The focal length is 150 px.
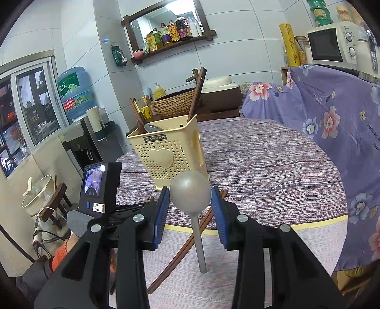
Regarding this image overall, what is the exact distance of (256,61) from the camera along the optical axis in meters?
0.951

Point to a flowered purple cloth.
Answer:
(332, 114)

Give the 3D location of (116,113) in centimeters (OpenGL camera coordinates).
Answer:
(-56.1, 30.7, -98.8)

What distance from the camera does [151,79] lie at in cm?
119.6

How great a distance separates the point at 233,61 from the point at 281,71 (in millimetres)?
440

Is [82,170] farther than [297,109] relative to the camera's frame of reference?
Yes

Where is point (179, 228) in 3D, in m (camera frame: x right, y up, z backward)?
(-0.019, -0.138, -0.245)

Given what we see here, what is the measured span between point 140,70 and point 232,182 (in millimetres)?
1321

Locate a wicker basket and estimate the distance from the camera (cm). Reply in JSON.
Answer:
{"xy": [173, 104], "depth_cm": 86.1}

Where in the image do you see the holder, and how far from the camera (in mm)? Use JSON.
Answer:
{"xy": [166, 152], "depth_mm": 273}

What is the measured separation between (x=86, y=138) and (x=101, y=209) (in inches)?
35.82

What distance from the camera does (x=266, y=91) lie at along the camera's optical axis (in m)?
0.665

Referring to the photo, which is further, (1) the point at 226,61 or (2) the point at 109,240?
(1) the point at 226,61

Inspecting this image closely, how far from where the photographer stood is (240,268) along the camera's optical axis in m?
0.045

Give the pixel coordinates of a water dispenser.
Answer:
(78, 133)

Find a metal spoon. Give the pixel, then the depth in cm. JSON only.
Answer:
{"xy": [191, 197], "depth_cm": 10.7}

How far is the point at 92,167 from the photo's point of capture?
200 millimetres

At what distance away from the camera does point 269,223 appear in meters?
0.194

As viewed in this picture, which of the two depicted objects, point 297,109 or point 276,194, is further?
point 297,109

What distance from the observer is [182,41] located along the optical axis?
35.38 inches

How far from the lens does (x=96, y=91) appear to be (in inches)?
35.84

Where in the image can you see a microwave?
(332,45)

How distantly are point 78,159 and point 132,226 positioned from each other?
1273 mm
